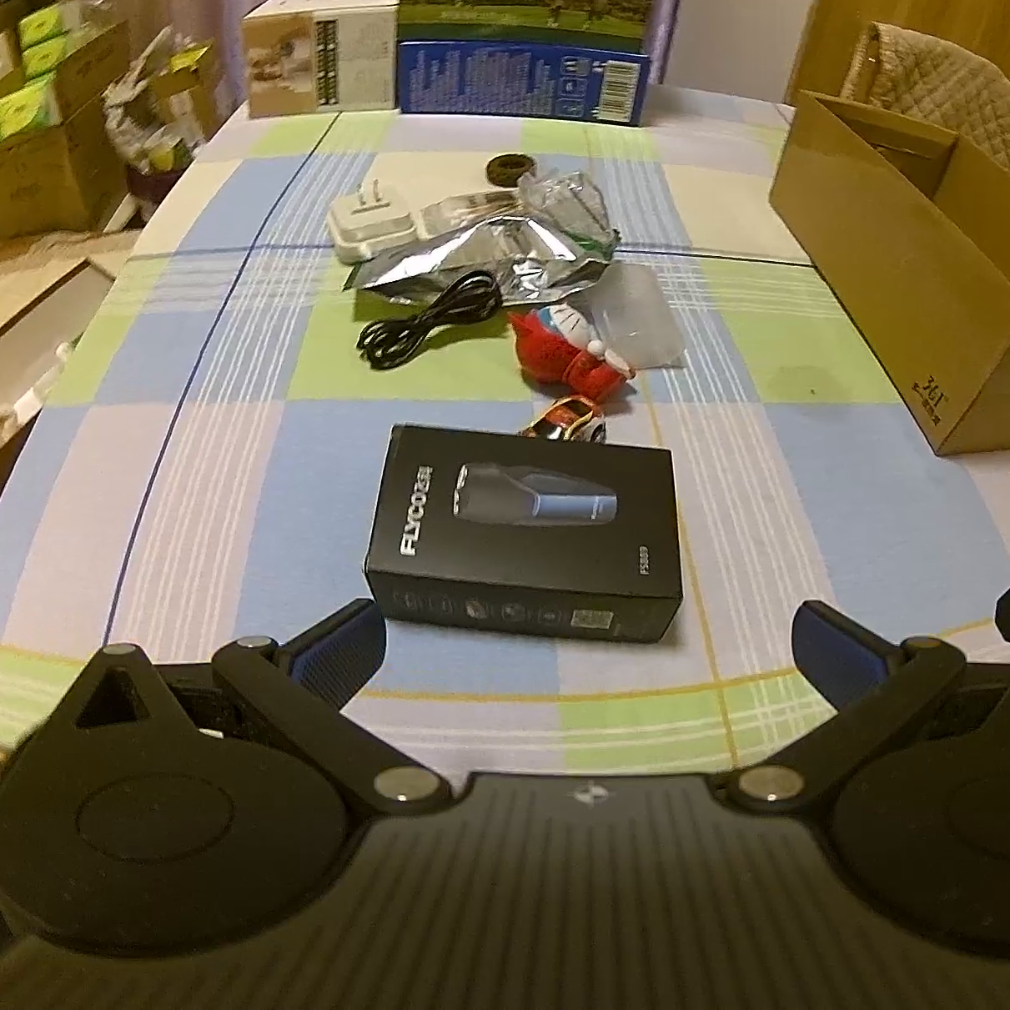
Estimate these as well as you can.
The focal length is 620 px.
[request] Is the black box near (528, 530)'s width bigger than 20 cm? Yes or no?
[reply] no
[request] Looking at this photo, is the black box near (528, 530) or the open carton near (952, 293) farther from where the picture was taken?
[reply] the open carton
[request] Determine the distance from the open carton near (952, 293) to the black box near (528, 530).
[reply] 30.6 cm
